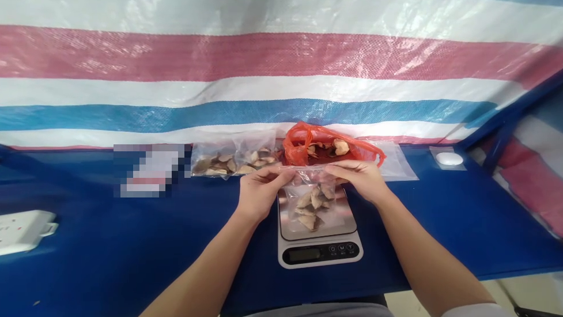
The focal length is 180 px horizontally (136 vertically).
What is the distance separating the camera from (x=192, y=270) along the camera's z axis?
0.236m

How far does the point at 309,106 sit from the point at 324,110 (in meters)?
0.034

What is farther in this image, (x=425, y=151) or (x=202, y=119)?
(x=425, y=151)

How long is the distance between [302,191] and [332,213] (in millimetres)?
78

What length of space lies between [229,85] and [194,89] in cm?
5.6

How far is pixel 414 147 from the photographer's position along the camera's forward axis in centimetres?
49.6

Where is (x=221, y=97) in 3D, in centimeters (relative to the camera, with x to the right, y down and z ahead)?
(-10.5, -14.7, 37.2)

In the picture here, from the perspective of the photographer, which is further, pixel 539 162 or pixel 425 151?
pixel 425 151

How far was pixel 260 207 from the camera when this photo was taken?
10.84 inches

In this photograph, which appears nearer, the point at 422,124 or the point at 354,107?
the point at 354,107

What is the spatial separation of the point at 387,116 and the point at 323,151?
0.610ft

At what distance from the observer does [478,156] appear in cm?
43.5

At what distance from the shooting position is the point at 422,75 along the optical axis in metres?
0.299

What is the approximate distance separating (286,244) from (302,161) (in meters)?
0.188

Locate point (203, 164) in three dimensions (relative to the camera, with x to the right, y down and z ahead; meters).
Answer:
(-0.150, 0.017, 0.398)

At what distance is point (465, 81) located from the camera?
328mm

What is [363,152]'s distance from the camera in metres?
0.424

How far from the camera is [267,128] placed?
0.455 m

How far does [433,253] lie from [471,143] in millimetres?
458

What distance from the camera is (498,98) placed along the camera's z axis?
0.345 metres

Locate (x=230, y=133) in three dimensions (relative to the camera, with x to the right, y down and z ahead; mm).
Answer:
(-114, -74, 459)
